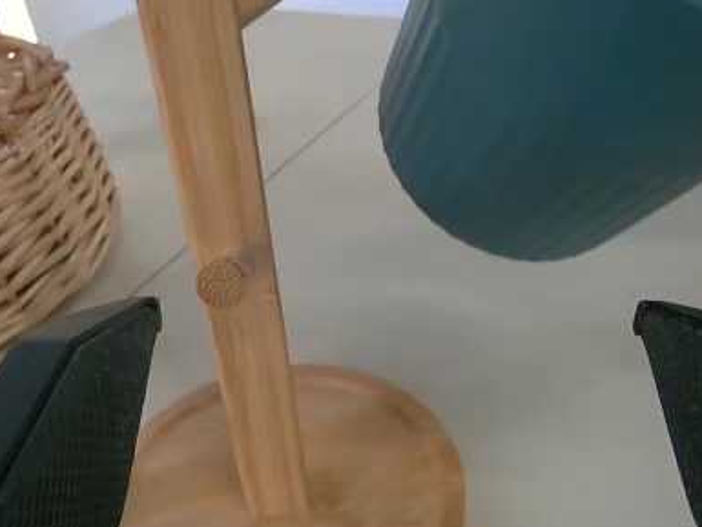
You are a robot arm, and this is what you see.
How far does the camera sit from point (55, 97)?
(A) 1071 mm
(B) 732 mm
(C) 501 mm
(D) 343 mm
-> (D) 343 mm
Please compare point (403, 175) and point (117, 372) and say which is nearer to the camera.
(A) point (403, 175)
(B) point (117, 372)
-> (B) point (117, 372)
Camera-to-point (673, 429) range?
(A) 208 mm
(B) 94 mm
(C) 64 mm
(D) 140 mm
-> (B) 94 mm
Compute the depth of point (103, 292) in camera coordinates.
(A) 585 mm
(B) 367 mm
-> (B) 367 mm
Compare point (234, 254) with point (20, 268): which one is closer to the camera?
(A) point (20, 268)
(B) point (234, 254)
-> (B) point (234, 254)
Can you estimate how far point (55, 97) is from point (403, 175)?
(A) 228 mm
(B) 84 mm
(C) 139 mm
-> (A) 228 mm
